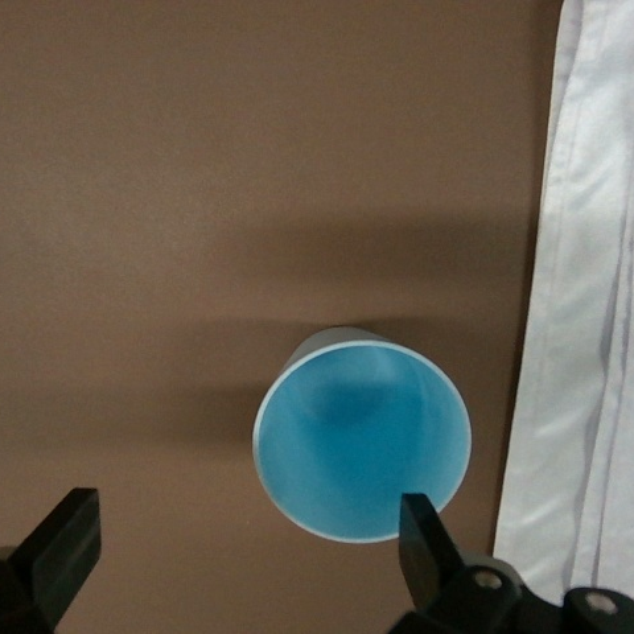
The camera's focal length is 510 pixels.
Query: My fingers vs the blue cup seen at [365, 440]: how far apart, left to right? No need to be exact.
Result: right by 0.05 m
